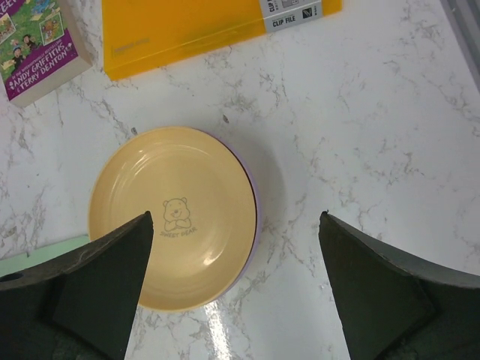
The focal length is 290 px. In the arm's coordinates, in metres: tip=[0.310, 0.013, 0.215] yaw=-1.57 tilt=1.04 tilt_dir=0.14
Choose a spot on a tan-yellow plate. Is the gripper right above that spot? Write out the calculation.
Tan-yellow plate: pixel (175, 172)
Going straight down, the gripper lands at: (275, 224)
Offset right in the picture ≈ -0.117 m
Offset up in the picture ≈ 0.062 m
Picture right, in the arm's axes = (cos(yaw), sin(yaw)) = (cos(-1.57), sin(-1.57)) = (0.001, -1.000)
Picture up, in the arm's axes = (-sin(yaw), cos(yaw)) = (1.000, 0.001)
Move = offset right * picture right + offset up * picture up = -0.117 * (0.001, -1.000) + 0.062 * (1.000, 0.001) = (0.062, 0.117) m
Goal = tip + move = (0.310, 0.013) + (0.062, 0.117) = (0.372, 0.130) m
Length of the move = sqrt(0.062^2 + 0.117^2) = 0.132 m
Lined up (within 0.02 m)? 0.132 >= 0.02, so no
